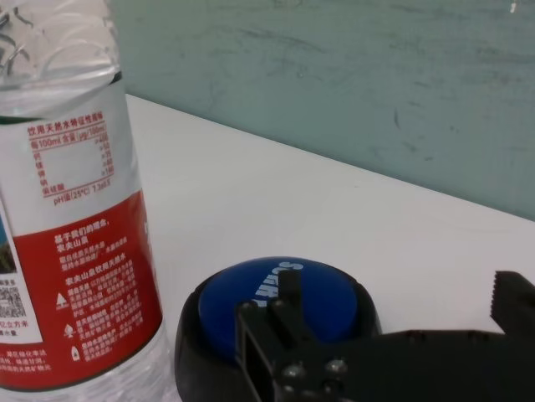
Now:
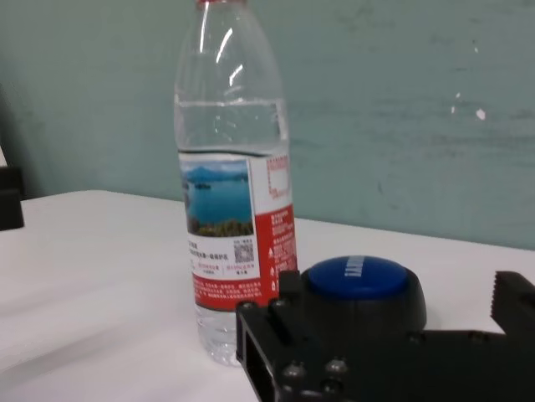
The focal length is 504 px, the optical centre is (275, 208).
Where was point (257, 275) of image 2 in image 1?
[38, 339]
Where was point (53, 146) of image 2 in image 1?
hidden
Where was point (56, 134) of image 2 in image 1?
hidden
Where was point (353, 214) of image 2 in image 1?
[360, 153]
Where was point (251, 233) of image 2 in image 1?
[11, 269]
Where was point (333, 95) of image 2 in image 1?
out of view
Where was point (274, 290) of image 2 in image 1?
[78, 360]
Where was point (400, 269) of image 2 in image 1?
[350, 303]
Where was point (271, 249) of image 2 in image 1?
[61, 294]
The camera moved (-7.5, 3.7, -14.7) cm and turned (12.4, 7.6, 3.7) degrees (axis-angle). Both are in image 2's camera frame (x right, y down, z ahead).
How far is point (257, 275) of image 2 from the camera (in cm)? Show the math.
In image 1: (38, 339)
Lens distortion: small
Corrected for the turn = (38, 339) rotated by (-12.4, -7.6, -3.7) degrees = (-63, 502)
Parallax in x = -63 - 257 = -320 px
Pixels from centre = -63 - 275 = -338 px
Depth = (focal length × move right - pixels from centre × move ahead) / parallax = (504 × (-7.5) - (-338) × (-14.7)) / (-320) = (-3780 - 4968.6) / (-320) = -8748.6 / (-320) = 27.3 cm
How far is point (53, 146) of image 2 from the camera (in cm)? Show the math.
In image 1: hidden, so can't triangulate
Estimated depth ≈ 105.4 cm
